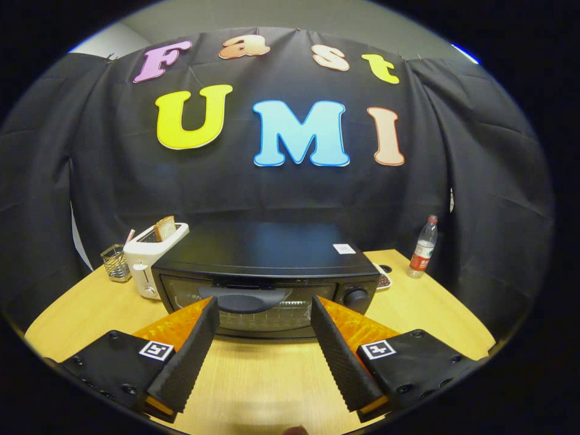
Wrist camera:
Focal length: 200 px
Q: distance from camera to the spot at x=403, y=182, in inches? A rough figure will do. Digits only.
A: 31
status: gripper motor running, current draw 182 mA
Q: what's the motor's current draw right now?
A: 182 mA
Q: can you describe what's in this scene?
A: a black toaster oven sits on a light wood table, with a white toaster holding bread and a wire holder to its left and a plastic bottle with a red label to its right. behind it hangs a black curtain with colorful letters reading "fast umi". two black and orange gripper fingers reach in from the bottom.
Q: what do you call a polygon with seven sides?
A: a heptagon
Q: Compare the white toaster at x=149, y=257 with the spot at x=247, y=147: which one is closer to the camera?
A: white toaster at x=149, y=257
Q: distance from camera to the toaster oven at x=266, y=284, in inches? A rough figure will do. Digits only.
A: 8
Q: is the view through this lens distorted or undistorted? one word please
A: distorted
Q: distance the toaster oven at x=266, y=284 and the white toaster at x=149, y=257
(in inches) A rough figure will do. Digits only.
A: 10
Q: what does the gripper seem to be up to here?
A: it looks like it's approaching the handle of the toaster oven, maybe to open it.
